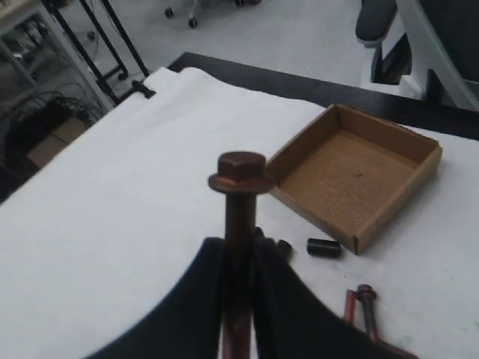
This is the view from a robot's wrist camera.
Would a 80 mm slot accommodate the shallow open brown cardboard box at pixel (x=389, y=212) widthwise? no
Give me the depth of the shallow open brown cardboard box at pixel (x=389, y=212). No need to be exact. 16 in
